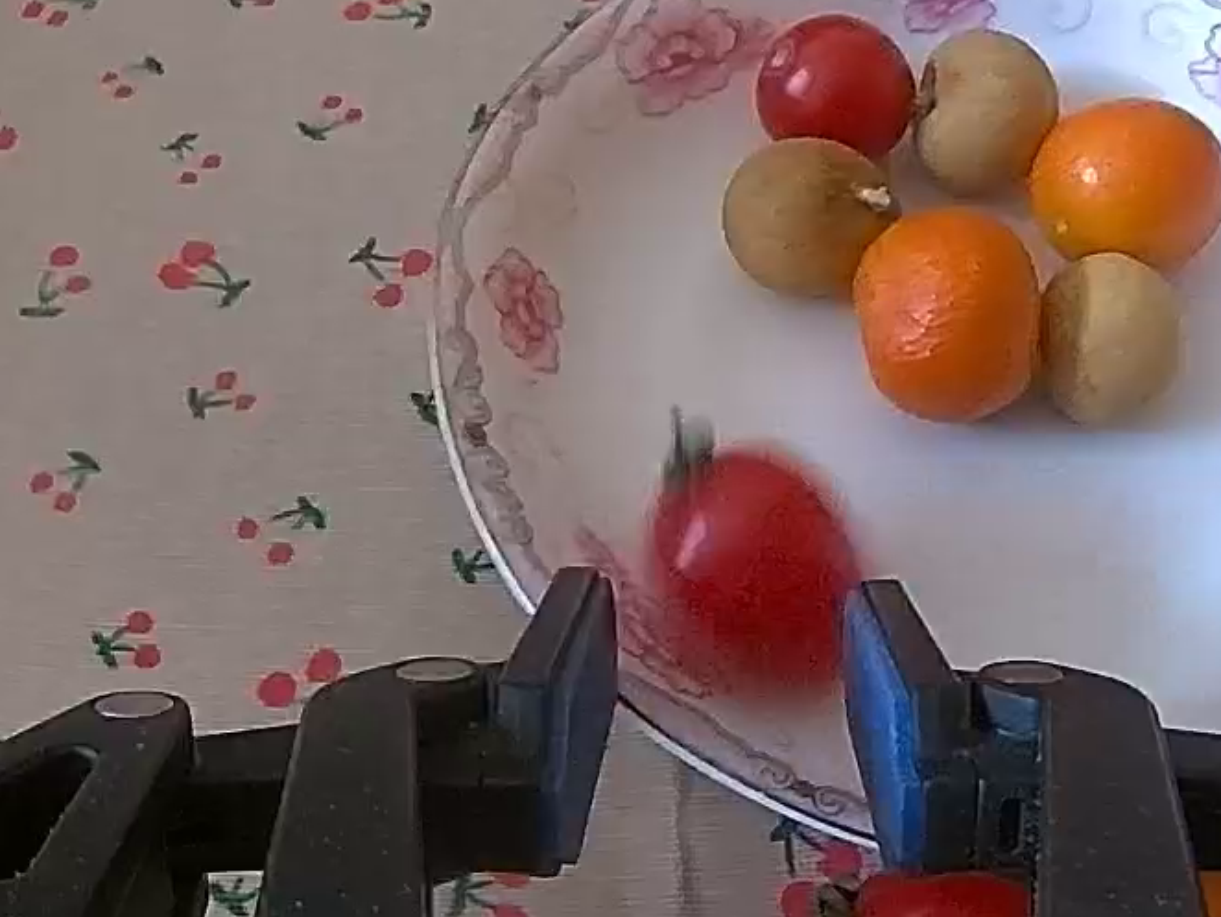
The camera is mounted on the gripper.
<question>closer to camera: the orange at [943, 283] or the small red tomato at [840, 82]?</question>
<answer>orange</answer>
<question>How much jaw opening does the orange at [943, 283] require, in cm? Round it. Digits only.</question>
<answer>3</answer>
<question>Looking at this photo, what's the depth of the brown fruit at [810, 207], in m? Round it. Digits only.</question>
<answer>0.23</answer>
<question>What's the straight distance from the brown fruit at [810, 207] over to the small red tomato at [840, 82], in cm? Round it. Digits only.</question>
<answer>3</answer>
